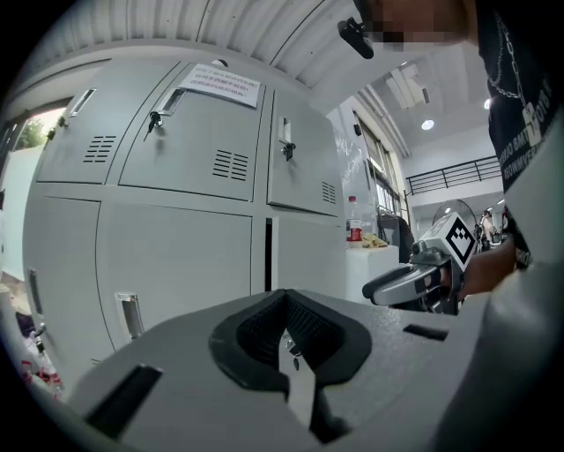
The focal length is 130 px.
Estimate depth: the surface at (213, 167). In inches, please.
9.1in

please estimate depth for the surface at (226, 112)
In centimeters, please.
25.0cm

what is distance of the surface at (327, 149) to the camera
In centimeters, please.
42.9cm

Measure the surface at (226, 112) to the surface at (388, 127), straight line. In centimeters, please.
584.1cm

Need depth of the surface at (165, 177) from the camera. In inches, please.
7.2in

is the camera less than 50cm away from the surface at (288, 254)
yes

